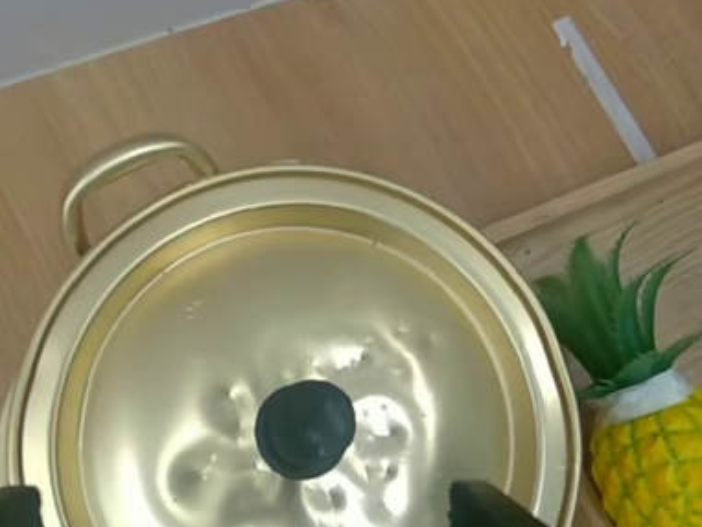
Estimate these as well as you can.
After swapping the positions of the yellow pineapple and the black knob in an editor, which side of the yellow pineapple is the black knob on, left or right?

right

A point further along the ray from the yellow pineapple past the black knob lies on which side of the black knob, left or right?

left

